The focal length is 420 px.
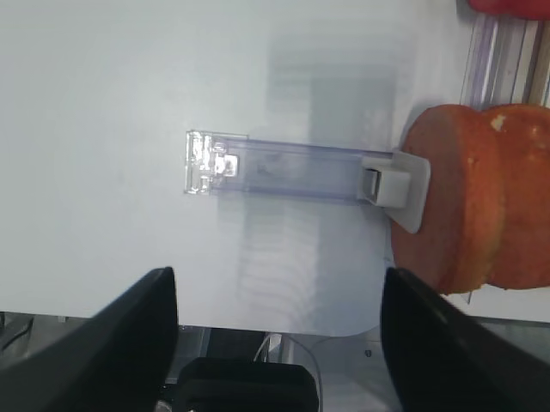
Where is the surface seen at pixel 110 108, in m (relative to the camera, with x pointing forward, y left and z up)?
(0.251, 0.098, 0.047)

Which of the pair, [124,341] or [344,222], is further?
[344,222]

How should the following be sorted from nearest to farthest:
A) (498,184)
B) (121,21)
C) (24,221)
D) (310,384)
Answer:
(498,184)
(121,21)
(24,221)
(310,384)

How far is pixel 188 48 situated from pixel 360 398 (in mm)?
489

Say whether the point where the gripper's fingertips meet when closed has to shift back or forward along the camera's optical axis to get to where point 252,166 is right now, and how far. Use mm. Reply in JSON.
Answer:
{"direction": "forward", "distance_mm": 140}

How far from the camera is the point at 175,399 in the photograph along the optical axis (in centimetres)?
28.0

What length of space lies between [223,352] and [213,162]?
13.4 cm

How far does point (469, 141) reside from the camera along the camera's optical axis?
0.577ft

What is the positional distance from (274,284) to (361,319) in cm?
6.5

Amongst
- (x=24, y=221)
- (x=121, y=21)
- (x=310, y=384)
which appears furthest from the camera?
(x=310, y=384)

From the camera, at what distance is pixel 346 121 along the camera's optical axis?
0.26m

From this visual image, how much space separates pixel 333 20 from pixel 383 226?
131 millimetres

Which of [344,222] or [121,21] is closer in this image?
[121,21]

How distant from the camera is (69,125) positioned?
252mm

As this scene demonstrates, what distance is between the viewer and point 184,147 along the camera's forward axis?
10.14 inches

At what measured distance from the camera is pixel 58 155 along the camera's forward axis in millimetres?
256

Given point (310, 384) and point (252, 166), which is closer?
point (252, 166)

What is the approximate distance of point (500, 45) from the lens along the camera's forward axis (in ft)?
0.83

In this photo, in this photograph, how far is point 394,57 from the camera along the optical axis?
0.829ft

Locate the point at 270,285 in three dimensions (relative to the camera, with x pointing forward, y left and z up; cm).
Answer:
(27.9, 0.4, -6.5)

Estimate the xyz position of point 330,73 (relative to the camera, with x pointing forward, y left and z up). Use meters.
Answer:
(0.253, -0.033, 0.068)

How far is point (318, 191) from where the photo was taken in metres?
0.27

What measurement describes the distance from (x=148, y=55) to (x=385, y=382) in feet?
1.60

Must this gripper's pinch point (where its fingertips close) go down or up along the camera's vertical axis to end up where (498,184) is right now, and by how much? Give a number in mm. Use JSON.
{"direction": "up", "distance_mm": 29}

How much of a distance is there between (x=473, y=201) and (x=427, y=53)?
0.12m

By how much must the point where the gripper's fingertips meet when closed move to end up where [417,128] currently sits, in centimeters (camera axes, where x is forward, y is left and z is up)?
(10.6, -7.5, 6.0)

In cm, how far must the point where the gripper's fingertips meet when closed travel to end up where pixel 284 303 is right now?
16.8
